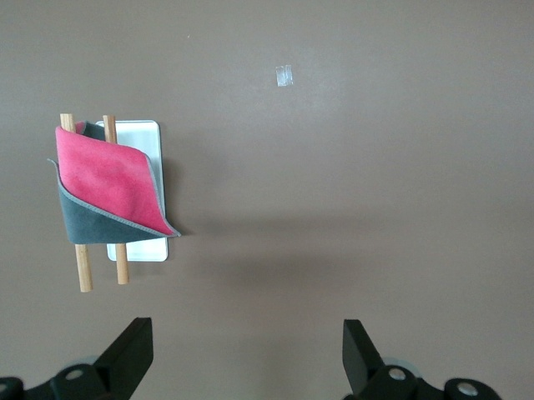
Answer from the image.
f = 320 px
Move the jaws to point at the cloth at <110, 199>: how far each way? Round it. left: 21 cm, up: 4 cm
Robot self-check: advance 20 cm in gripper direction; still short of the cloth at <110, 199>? yes
